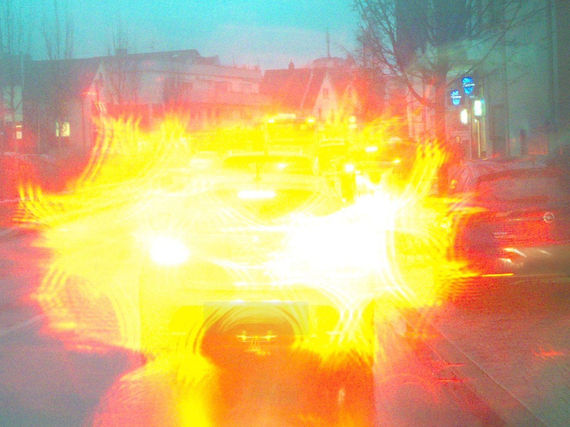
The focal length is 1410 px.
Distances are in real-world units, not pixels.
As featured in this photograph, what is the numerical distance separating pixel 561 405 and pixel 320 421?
68.1 inches

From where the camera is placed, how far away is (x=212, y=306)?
378 inches

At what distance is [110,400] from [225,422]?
95cm

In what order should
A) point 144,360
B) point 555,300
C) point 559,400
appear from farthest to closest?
point 555,300 → point 144,360 → point 559,400

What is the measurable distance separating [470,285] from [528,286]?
0.53 m

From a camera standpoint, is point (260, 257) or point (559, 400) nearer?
point (559, 400)

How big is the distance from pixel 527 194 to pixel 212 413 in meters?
4.14

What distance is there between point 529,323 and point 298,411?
3804mm

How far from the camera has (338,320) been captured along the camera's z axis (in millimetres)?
9628

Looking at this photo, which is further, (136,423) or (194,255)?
(194,255)

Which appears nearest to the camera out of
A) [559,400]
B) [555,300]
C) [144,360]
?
[559,400]

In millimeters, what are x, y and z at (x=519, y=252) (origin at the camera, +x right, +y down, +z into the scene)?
(2193, 360, 13204)

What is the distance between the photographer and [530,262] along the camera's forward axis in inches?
516

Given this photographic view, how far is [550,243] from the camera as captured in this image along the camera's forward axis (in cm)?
1298

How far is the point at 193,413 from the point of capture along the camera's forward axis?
9475mm

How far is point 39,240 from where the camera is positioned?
26126mm

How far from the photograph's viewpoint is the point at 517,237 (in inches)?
524

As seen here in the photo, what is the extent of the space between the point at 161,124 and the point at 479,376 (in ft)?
207

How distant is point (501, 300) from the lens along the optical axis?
43.6 ft

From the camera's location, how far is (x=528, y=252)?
42.8 ft

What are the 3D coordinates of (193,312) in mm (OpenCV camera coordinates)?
(-622, 674, 9647)

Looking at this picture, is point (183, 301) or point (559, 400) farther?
point (183, 301)

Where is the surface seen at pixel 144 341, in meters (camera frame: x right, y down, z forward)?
(-0.96, 0.87, 9.61)
